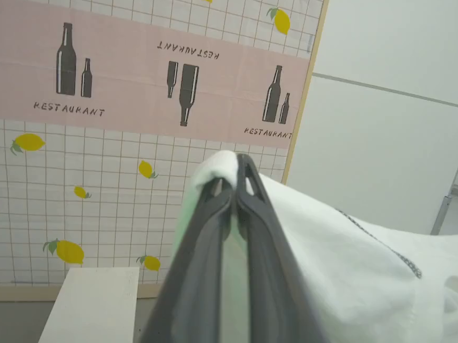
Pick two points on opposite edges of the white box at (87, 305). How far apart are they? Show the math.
True size: about 21.5 cm
Opposite edges: (54, 305), (135, 305)
Apparent size = 135 - 54 = 81 px
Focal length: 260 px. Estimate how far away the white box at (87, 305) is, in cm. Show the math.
Distance from the camera = focal length * true size / apparent size = 260 * 21.5 / 81 = 69.0 cm
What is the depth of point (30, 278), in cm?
78.8
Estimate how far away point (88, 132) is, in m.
0.710
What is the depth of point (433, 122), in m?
1.181
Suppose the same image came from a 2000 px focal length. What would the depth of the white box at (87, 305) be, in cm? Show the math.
Distance from the camera = focal length * true size / apparent size = 2000 * 21.5 / 81 = 530.9 cm
